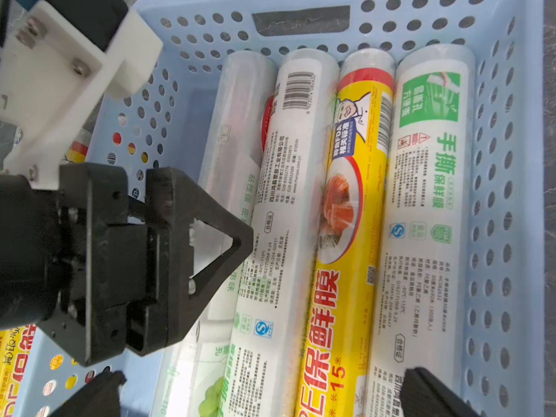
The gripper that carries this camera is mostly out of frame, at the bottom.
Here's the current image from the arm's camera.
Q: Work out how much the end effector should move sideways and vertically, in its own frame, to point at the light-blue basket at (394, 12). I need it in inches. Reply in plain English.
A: The in-plane displacement from the gripper axis to the light-blue basket at (394, 12) amounts to 3.4 inches right and 4.7 inches up.
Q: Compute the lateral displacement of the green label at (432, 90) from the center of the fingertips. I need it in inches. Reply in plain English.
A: The left/right gap between the gripper fingers and the green label at (432, 90) measures 4.2 inches right.
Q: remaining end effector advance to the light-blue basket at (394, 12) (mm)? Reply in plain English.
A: Along the gripper's pointing direction, the light-blue basket at (394, 12) lies ahead of the fingertips by 163 millimeters.
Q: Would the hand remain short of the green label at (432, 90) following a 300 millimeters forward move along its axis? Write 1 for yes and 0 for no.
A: 0
